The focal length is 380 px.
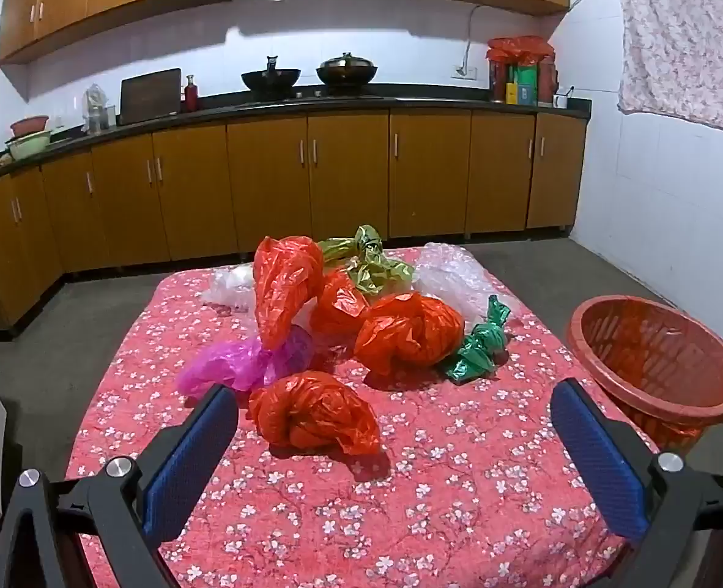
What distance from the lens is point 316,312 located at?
1.296ft

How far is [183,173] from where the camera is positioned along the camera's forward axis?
1.582m

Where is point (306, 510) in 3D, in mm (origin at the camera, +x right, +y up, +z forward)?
(-44, -160, 245)

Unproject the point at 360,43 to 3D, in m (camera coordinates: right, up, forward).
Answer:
(-0.036, 1.463, 1.869)

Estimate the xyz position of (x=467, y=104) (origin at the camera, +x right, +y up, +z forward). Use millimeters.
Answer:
(500, 914, 1610)

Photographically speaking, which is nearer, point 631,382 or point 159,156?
point 631,382

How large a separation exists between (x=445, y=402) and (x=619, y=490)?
0.286 m

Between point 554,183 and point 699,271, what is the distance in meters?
0.974

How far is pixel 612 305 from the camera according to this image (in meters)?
0.484

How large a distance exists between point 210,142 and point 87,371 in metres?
1.114

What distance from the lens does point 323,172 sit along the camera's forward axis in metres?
1.687

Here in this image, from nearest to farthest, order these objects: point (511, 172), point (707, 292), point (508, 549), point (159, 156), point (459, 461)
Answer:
point (508, 549), point (459, 461), point (707, 292), point (159, 156), point (511, 172)

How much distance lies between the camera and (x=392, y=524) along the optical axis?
0.233 m

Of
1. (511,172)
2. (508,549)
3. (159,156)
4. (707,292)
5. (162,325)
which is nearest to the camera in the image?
(508,549)

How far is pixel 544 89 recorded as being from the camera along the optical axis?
184.8 cm

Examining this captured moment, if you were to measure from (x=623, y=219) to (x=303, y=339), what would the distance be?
1.888 m

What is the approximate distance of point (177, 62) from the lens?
1.751 meters

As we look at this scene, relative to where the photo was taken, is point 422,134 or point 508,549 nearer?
point 508,549

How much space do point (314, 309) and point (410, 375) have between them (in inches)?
4.79

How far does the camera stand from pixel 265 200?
171.1cm

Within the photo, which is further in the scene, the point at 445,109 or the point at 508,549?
the point at 445,109

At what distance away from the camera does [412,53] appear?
1.926 meters

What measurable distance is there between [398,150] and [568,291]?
40.18 inches
